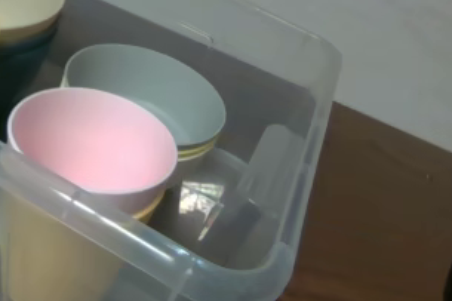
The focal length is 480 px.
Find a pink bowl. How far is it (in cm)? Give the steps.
Location: (83, 131)
Edge pixels: (26, 99), (167, 178)
Span in pixels = √((167 − 26)² + (178 − 99)²) = 162 px
Real span ≈ 7.1 cm
Depth = focal length × real span / span in pixels = 480 × 7.1 / 162 = 21.0 cm
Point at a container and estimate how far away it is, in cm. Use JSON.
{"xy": [178, 263], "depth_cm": 13.3}
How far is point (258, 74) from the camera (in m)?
0.391
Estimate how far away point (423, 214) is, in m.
0.463
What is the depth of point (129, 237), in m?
0.135
